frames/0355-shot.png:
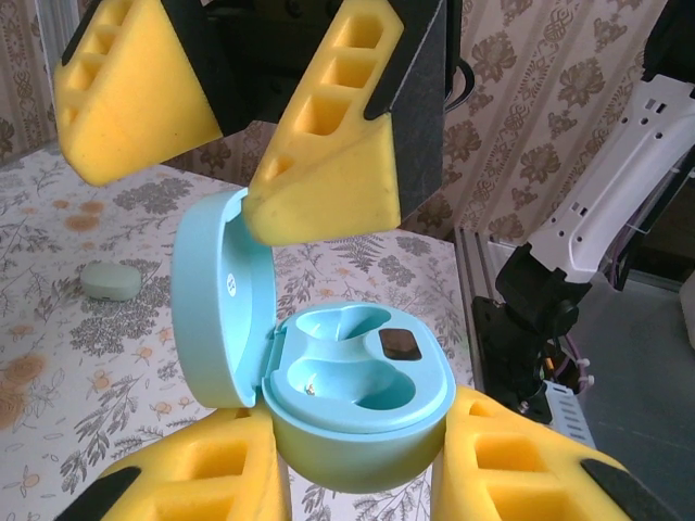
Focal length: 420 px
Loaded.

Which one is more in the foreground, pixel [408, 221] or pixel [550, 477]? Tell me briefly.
Closer: pixel [550, 477]
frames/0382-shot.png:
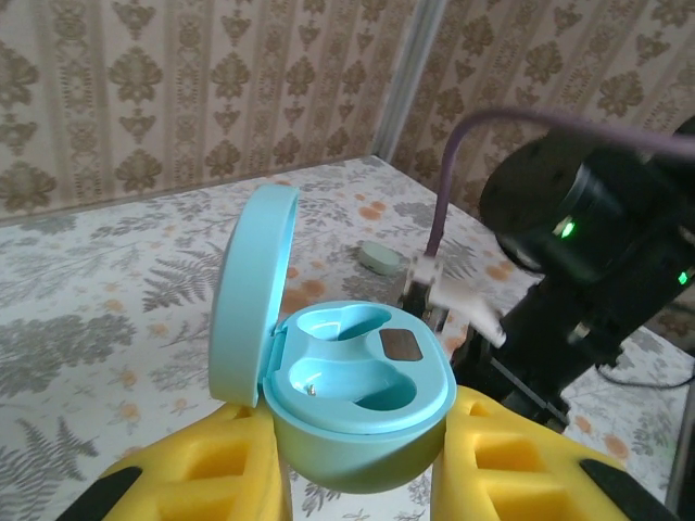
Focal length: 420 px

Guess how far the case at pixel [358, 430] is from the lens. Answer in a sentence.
The depth is 7.1 cm.
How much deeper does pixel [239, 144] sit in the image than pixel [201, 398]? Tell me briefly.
33.4 cm farther.
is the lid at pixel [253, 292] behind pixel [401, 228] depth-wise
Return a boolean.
false
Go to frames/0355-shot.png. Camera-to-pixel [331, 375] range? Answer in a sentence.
Its depth is about 9.1 cm.
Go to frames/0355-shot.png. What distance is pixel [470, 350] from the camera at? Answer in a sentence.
Its depth is about 53.6 cm.
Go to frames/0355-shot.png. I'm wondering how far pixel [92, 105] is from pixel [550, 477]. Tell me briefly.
14.4 cm or so.
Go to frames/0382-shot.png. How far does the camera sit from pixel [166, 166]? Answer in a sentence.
It's roughly 64.5 cm from the lens.
